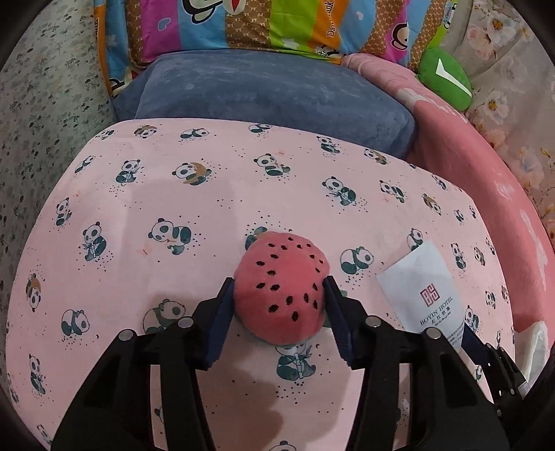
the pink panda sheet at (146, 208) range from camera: 155mm.
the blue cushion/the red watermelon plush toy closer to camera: The red watermelon plush toy.
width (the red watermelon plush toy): 48mm.
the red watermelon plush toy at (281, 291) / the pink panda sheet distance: 134mm.
